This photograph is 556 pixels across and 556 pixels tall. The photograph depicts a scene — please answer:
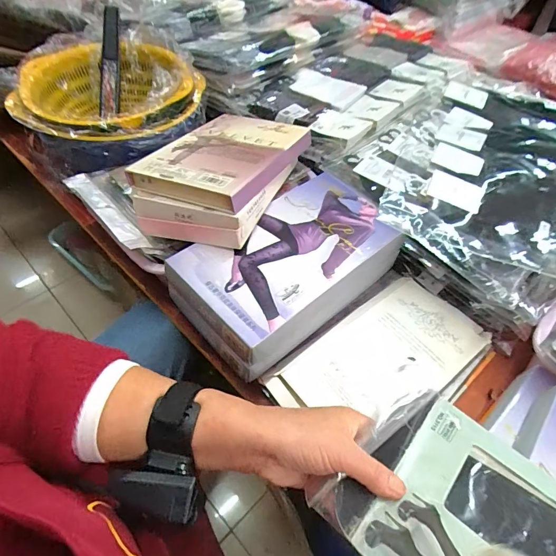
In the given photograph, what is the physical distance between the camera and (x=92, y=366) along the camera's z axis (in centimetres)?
29.8

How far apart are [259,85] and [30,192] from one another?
947 millimetres

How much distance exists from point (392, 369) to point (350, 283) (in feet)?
0.370

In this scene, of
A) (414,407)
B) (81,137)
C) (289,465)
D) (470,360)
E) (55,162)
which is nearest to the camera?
(289,465)

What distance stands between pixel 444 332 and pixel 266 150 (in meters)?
0.324

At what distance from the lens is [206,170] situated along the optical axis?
0.422 m

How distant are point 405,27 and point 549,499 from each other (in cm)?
119.3

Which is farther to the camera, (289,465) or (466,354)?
(466,354)

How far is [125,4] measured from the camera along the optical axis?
0.827 meters

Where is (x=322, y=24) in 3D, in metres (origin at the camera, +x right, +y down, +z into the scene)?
(0.092, -0.522, 0.781)

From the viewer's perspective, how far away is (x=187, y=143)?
0.488m

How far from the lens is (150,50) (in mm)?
637

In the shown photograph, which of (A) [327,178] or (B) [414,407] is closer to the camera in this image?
(B) [414,407]

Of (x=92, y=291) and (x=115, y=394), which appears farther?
(x=92, y=291)

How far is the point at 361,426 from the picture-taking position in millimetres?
310

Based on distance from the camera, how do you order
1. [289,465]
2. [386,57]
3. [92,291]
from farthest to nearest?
1. [92,291]
2. [386,57]
3. [289,465]

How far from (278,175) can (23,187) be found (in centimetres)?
111.0

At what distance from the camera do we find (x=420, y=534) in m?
0.279

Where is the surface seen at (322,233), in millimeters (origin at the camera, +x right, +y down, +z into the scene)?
(54, -54, 458)

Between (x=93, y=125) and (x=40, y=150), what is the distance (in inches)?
5.29

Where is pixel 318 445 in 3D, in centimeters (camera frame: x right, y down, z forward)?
(3.0, 12.4, 28.0)

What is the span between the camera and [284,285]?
1.313ft

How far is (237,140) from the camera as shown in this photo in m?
0.496
